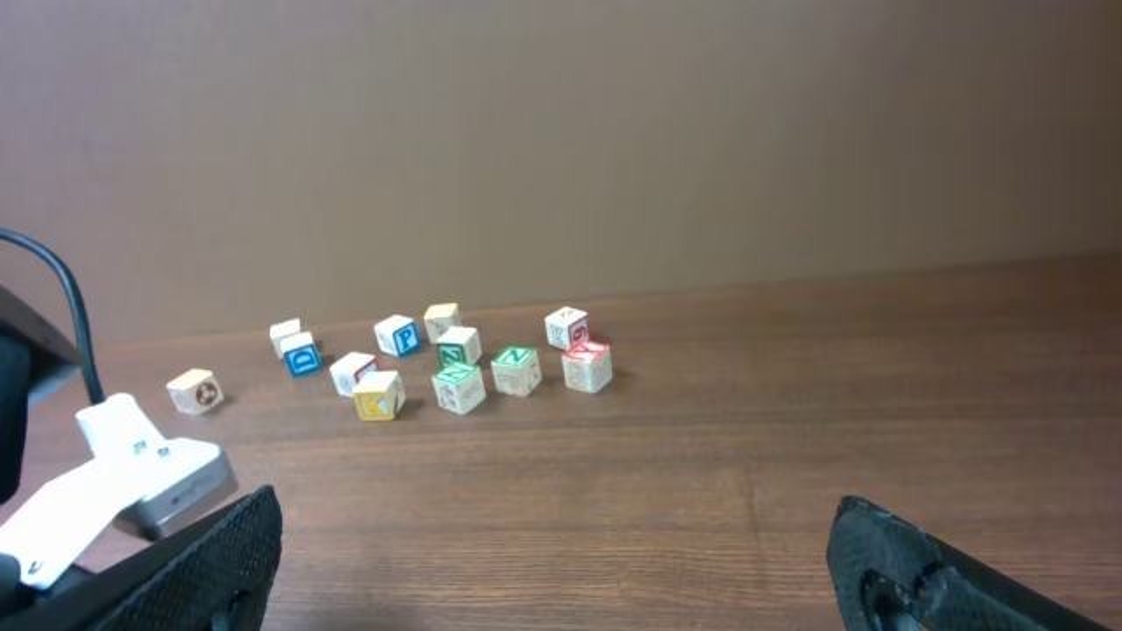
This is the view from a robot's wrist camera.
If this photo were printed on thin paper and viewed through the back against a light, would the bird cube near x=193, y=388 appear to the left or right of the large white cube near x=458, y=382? right
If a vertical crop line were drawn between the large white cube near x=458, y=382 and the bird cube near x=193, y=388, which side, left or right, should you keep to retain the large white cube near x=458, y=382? right
